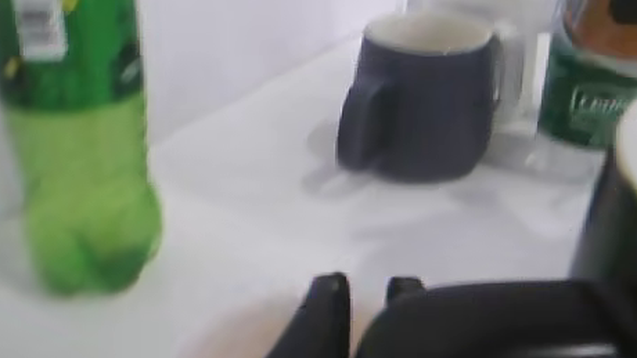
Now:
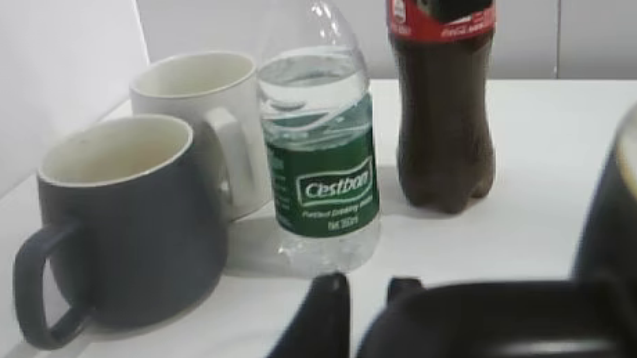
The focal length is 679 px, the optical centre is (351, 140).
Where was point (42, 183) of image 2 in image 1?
[366, 42]
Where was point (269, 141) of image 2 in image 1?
[557, 50]
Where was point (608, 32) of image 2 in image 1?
out of view
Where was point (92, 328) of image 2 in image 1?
[374, 170]
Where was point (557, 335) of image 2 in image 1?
on the gripper
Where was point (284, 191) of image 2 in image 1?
[559, 99]
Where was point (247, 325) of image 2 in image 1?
[500, 203]
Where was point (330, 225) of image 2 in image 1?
[592, 139]
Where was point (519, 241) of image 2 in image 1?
out of view
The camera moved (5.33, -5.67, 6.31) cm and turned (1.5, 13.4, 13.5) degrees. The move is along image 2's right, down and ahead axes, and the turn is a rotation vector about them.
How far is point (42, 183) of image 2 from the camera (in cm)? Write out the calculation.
Same point in image 1: (366, 42)
Lens distortion: small
With the camera's turn undone = (366, 42) rotated by (-1.5, -13.4, -13.5) degrees = (185, 76)
Parallax in x = 185 − 42 = 143 px
Pixels from centre = 185 − 351 = -166 px
Depth = (focal length × move right − pixels from centre × move ahead) / parallax = (679 × 5.33 − (-166) × 6.31) / 143 = (3619.07 − (-1047.46)) / 143 = 4666.53 / 143 = 32.6 cm
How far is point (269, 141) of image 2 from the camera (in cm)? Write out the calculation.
Same point in image 1: (557, 50)
Lens distortion: small
With the camera's turn undone = (557, 50) rotated by (-1.5, -13.4, -13.5) degrees = (370, 46)
Parallax in x = 370 − 269 = 101 px
Pixels from centre = 370 − 351 = 19 px
Depth = (focal length × move right − pixels from centre × move ahead) / parallax = (679 × 5.33 − 19 × 6.31) / 101 = (3619.07 − 119.89) / 101 = 3499.18 / 101 = 34.6 cm
